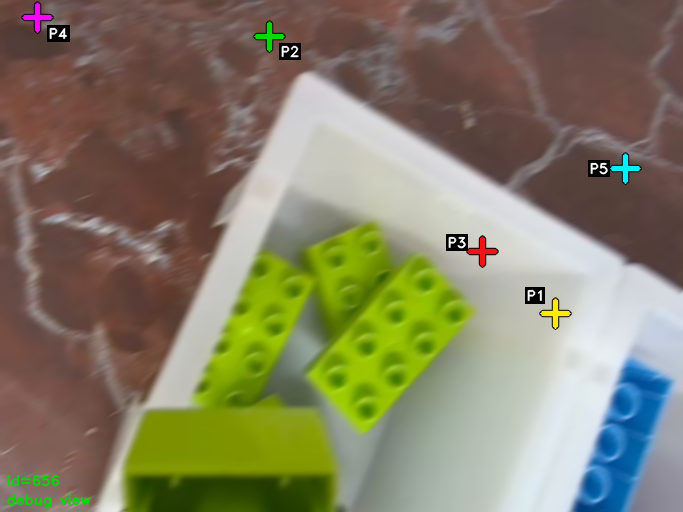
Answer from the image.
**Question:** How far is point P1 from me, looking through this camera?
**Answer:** Approx. 18.1cm

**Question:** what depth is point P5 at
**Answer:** Approx. 28.8cm

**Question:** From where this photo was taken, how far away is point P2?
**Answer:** Approx. 22.2cm

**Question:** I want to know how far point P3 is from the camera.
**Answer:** Approx. 19.7cm

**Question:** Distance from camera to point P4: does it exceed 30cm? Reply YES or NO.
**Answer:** NO

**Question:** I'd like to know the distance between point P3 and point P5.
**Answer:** Approx. 13.4cm

